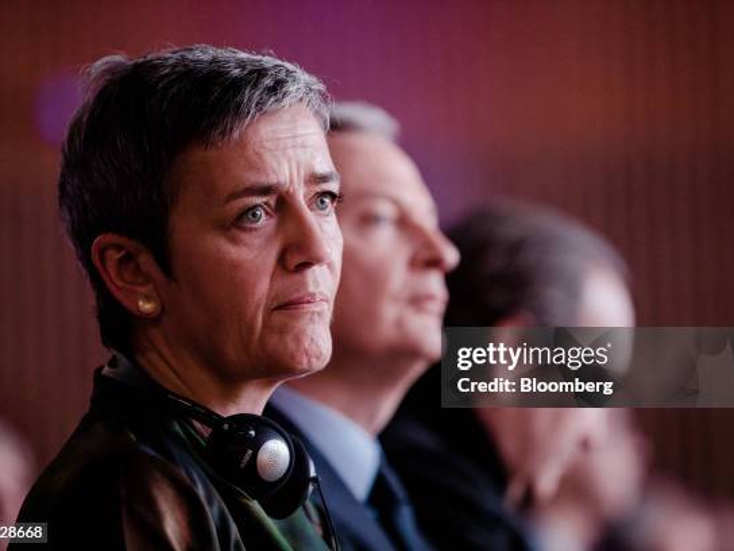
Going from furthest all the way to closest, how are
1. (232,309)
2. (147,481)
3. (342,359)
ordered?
(342,359) > (232,309) > (147,481)

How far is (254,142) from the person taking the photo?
288 centimetres

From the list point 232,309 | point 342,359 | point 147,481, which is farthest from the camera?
point 342,359

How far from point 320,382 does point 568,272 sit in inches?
25.1

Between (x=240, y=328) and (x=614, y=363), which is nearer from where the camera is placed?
(x=240, y=328)

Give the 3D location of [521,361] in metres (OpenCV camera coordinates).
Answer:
(0.33, 0.18, 4.23)

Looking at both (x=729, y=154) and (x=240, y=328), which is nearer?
(x=240, y=328)

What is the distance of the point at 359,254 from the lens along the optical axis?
13.3 ft

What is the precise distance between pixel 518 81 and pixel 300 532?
1601mm

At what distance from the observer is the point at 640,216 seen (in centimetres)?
430

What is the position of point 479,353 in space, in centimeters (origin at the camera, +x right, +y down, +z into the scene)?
(24, 16, 421)

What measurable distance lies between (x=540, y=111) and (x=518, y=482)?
800 mm

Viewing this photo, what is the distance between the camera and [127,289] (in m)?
2.90

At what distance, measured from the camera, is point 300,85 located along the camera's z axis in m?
2.94

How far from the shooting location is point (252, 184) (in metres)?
2.91

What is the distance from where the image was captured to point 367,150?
161 inches

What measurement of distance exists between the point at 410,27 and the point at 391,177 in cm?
38

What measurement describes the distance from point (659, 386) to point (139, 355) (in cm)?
165

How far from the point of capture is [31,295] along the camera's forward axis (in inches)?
164

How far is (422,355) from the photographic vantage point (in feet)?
13.6

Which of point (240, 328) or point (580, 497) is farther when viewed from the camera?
point (580, 497)

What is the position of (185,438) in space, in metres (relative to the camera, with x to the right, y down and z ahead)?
(-0.25, 0.23, 2.78)

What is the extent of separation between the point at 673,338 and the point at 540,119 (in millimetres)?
552
